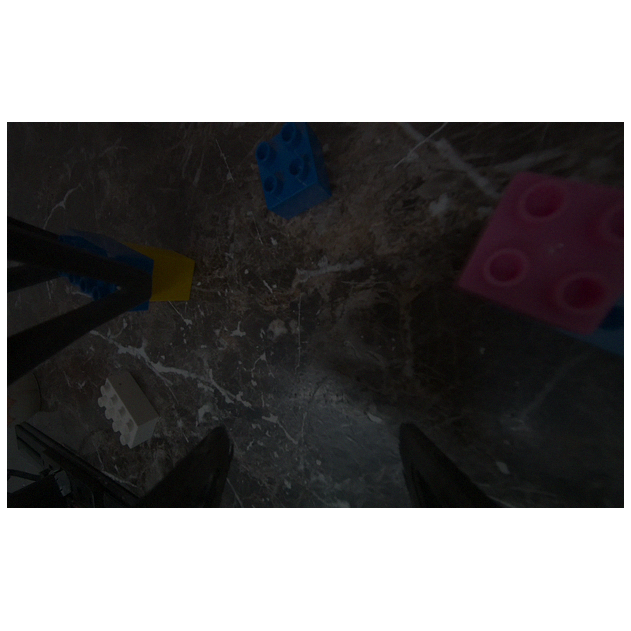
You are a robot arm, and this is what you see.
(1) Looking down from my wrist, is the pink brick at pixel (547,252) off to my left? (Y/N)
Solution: N
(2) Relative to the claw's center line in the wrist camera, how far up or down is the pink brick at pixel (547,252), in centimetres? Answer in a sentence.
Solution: Shift 7.6 cm up to line up.
